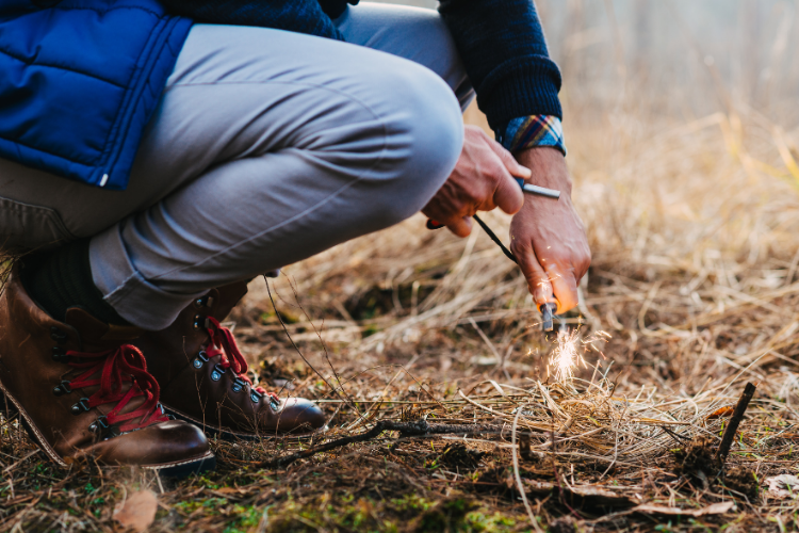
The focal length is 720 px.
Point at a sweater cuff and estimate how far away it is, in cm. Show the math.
Position in the image: (520, 91)
Edge pixels: (478, 105), (559, 77)
Apparent size = sqrt((559 - 478)^2 + (105 - 77)^2) = 86 px
Real size ≈ 10.2 cm
Distance from the camera = focal length * real size / apparent size = 720 * 10.2 / 86 = 85.4 cm
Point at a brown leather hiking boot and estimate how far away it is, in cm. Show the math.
Position in the image: (218, 374)
Edge pixels: (167, 327), (306, 432)
Apparent size = sqrt((306 - 167)^2 + (432 - 327)^2) = 174 px
Real size ≈ 20.1 cm
Distance from the camera = focal length * real size / apparent size = 720 * 20.1 / 174 = 83.2 cm
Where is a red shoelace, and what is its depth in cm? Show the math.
Position in the image: (114, 385)
Edge pixels: (70, 350), (165, 421)
Apparent size = sqrt((165 - 70)^2 + (421 - 350)^2) = 119 px
Real size ≈ 12.3 cm
Distance from the camera = focal length * real size / apparent size = 720 * 12.3 / 119 = 74.4 cm
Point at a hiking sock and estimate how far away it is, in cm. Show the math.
Position in the image: (66, 283)
Edge pixels: (26, 256), (127, 324)
Apparent size = sqrt((127 - 26)^2 + (324 - 256)^2) = 122 px
Real size ≈ 12.1 cm
Distance from the camera = focal length * real size / apparent size = 720 * 12.1 / 122 = 71.4 cm
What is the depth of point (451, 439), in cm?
76.2
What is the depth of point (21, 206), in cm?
69.2
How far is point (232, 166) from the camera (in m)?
0.682
